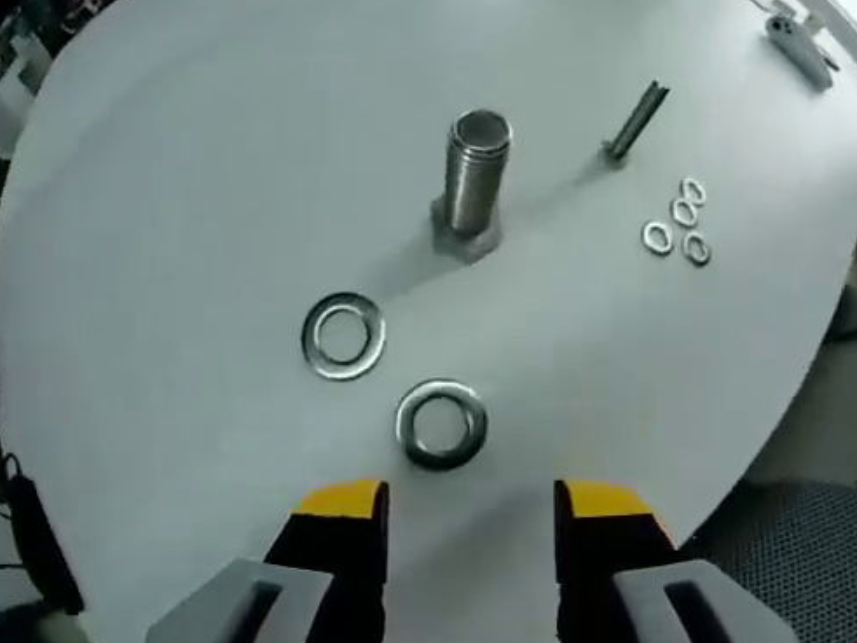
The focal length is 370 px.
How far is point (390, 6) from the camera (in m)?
0.205
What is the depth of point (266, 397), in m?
0.141
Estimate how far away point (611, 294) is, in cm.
16.2
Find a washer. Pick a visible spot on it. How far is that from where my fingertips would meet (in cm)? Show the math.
Where the fingertips would meet: at (458, 462), depth ≈ 12.4 cm
Washer: at (342, 303), depth ≈ 15.2 cm
Ahead = object depth - fingertip depth = 15.2 - 12.4 = 2.8 cm
Right of the fingertips ≈ -5.0 cm
Down from the fingertips ≈ -5.8 cm
Straight-line distance = √(ahead² + right² + down²) = √(2.8² + (-5.0)² + (-5.8)²) = 8.2 cm
